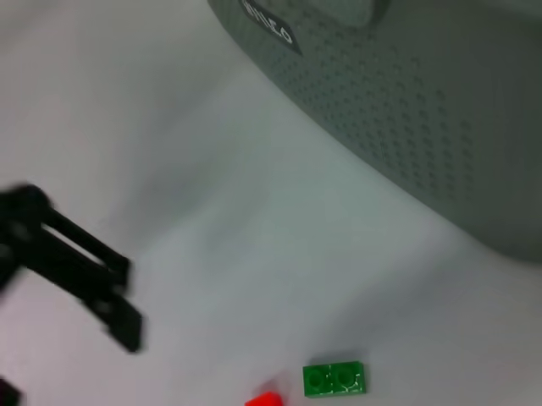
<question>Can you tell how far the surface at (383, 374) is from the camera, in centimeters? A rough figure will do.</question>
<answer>27</answer>
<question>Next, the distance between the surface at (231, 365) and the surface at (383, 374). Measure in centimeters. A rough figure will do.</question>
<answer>9</answer>
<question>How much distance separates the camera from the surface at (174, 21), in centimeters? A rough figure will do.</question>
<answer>45</answer>
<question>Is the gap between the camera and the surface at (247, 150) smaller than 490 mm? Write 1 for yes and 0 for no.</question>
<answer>1</answer>
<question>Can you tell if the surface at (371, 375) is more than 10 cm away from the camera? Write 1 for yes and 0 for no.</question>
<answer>1</answer>
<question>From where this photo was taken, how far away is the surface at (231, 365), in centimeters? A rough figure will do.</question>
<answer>30</answer>
